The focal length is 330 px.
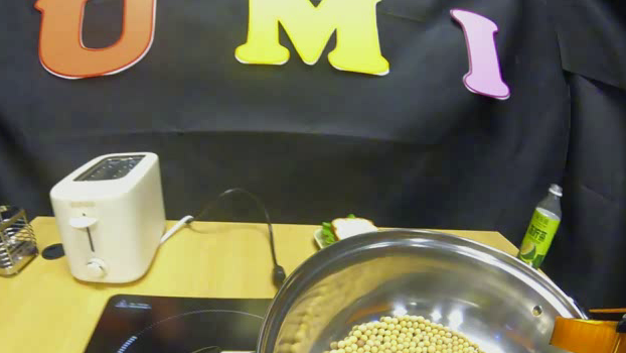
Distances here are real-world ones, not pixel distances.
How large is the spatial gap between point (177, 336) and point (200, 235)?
313mm

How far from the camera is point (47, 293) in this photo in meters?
0.286

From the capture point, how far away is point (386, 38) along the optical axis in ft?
2.294

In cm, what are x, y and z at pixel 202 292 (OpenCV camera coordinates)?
(-14.3, 17.4, 38.0)

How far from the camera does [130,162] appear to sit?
17.31 inches

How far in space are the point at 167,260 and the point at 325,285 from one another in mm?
335

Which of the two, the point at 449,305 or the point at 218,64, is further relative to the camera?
the point at 218,64

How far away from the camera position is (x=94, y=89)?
53.8 centimetres

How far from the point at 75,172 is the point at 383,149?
63.9 cm

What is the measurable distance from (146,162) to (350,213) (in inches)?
19.75

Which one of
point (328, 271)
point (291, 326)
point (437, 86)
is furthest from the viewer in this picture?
point (437, 86)

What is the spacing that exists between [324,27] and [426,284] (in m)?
0.631

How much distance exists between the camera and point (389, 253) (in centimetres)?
24.9

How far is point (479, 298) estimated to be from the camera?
0.820 ft

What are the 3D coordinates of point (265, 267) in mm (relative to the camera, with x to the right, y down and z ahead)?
(-70, 157, 468)

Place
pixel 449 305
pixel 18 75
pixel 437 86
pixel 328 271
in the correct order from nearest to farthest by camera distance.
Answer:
pixel 328 271 → pixel 449 305 → pixel 18 75 → pixel 437 86

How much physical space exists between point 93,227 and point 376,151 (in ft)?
2.036

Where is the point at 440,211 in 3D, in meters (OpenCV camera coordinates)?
(0.345, 0.088, 0.815)

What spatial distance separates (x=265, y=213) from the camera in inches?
26.31

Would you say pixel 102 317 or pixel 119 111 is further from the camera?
pixel 119 111

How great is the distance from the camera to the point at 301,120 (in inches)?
27.49

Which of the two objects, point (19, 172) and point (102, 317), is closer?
point (102, 317)

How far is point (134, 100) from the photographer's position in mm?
579
